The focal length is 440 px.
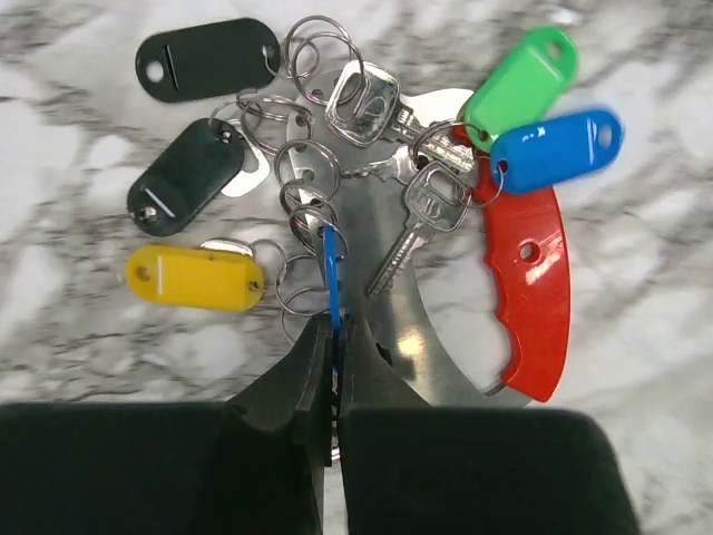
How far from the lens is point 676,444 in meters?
0.181

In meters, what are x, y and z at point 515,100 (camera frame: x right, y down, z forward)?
(0.052, -0.057, 0.145)

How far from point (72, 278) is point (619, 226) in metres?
0.205

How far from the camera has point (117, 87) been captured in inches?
5.84

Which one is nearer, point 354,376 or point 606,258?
point 354,376

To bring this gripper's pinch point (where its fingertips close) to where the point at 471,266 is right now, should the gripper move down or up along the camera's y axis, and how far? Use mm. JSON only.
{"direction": "up", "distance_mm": 21}

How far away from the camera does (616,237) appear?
163mm

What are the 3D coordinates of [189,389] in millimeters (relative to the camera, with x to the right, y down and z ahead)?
(-67, 46, 171)

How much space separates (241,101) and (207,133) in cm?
1.6

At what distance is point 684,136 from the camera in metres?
0.156

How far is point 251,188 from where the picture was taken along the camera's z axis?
0.156 metres

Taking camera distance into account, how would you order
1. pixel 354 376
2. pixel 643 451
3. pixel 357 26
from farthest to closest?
pixel 643 451
pixel 357 26
pixel 354 376

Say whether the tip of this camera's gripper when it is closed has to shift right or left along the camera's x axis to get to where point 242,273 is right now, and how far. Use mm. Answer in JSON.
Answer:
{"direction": "left", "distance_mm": 34}

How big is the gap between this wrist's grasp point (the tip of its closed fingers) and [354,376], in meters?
0.056

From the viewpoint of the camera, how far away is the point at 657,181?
15.9 centimetres

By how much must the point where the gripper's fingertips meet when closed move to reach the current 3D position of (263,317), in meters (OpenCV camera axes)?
(-0.030, -0.002, 0.017)

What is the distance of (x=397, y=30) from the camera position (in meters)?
0.147

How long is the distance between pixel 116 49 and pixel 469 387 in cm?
17.6

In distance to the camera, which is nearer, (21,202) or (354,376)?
(354,376)

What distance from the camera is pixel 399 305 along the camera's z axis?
0.165 m

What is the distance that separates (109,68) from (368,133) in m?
0.091

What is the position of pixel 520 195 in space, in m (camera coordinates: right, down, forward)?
(0.056, -0.027, 0.152)

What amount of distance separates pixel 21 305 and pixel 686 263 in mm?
254

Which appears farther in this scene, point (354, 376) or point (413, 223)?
point (413, 223)

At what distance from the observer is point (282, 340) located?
0.551ft

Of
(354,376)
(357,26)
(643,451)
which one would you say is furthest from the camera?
(643,451)

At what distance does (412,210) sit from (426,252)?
0.056 feet
